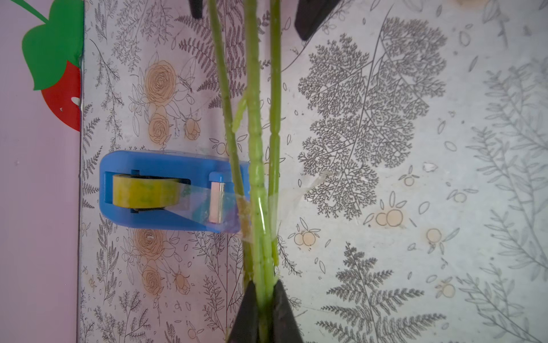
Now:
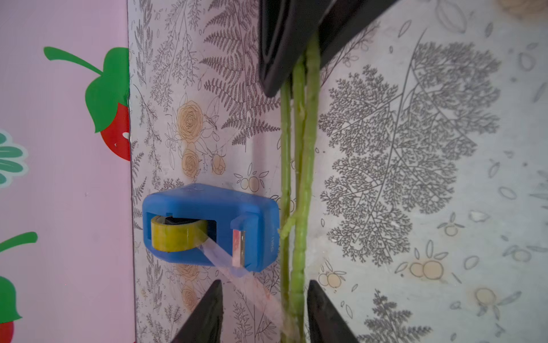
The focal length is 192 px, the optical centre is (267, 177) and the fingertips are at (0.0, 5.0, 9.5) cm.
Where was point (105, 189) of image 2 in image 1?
[44, 160]
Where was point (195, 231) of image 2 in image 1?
[163, 188]
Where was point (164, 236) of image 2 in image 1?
[130, 189]
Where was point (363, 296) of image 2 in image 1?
[335, 250]
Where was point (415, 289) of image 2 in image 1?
[380, 236]
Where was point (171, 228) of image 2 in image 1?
[138, 181]
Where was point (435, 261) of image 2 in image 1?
[396, 210]
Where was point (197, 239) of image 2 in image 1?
[165, 199]
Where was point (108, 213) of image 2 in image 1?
[48, 189]
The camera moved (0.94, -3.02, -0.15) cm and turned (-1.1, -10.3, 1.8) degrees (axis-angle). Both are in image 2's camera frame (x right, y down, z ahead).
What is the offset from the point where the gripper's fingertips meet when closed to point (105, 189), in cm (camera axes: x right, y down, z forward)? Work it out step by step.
Match in image 1: (44, 160)
Lens distortion: small
Corrected for the turn = (44, 160) rotated by (1.1, 10.3, -1.8) degrees = (111, 165)
Shift in y = 165 - 189 = -24 px
Pixels from centre = 165 - 177 = -12 px
Depth = (focal length · move down - pixels from centre · move ahead) / shift = (192 · (-3.02) - (-12) · (-0.15)) / (-24) = (-579.84 - 1.8) / (-24) = -581.64 / (-24) = 24.2 cm
Right of the camera = (x - centre x) · depth / focal length = (105 - 267) · 24.2 / 192 = -20.4 cm
Down from the camera = (y - centre y) · depth / focal length = (189 - 177) · 24.2 / 192 = 1.5 cm
From the fingertips = (right, down, depth) - fingertips = (-20.4, 1.5, 24.2) - (0.0, 5.0, 9.5) = (-20.4, -3.5, 14.7) cm
Would the fingertips close on that exact spot? no
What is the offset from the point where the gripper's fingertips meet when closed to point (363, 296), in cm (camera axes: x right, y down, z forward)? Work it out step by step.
Match in image 1: (335, 250)
Lens distortion: small
Corrected for the turn = (335, 250) rotated by (1.1, 10.3, -1.8) degrees = (379, 249)
Shift in y = 249 - 296 = -47 px
Pixels from centre = 249 - 177 = 72 px
Depth = (focal length · move down - pixels from centre · move ahead) / shift = (192 · (-3.02) - 72 · (-0.15)) / (-47) = (-579.84 - (-10.8)) / (-47) = -569.04 / (-47) = 12.1 cm
Right of the camera ≈ 6.1 cm
Down from the camera ≈ 7.0 cm
From the fingertips = (right, down, depth) - fingertips = (6.1, 7.0, 12.1) - (0.0, 5.0, 9.5) = (6.1, 2.0, 2.6) cm
Would the fingertips close on that exact spot? no
